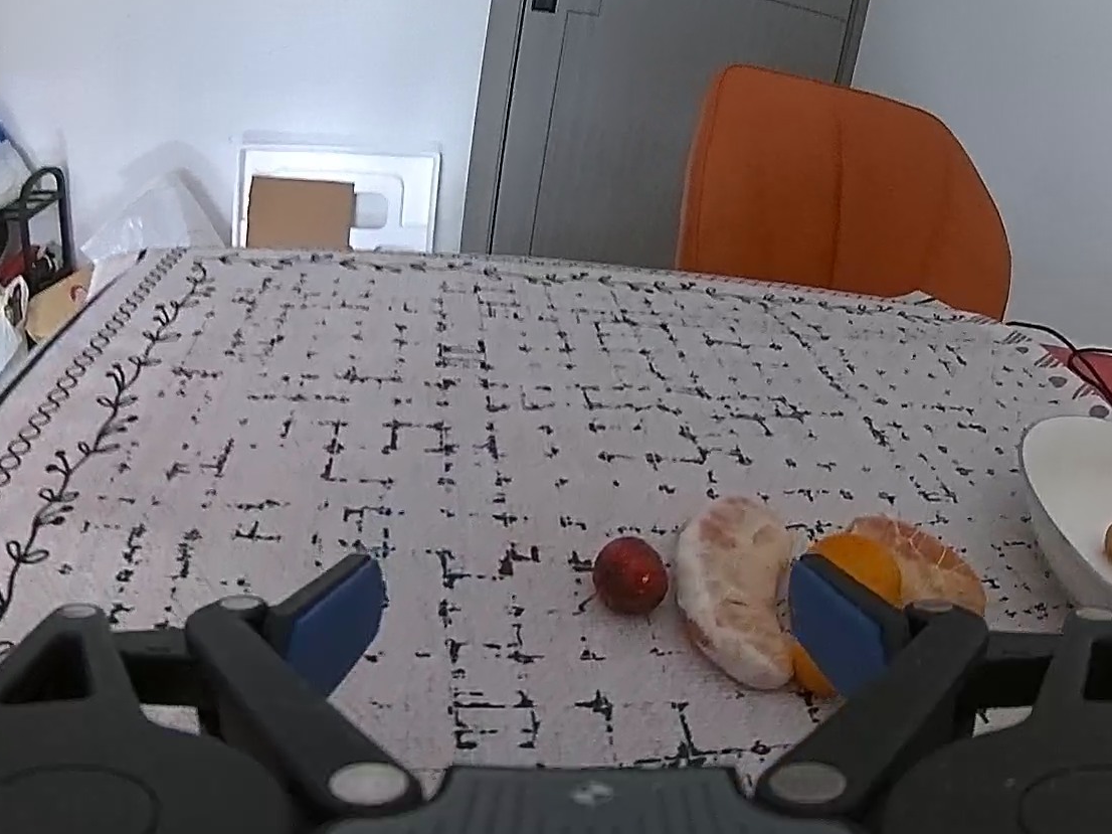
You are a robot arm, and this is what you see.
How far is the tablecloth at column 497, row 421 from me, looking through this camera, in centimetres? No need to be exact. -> 33cm
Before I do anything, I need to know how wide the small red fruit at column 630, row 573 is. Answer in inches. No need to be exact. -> 1in
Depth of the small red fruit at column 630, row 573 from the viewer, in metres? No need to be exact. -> 0.24m
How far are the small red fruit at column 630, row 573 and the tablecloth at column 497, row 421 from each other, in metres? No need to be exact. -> 0.12m
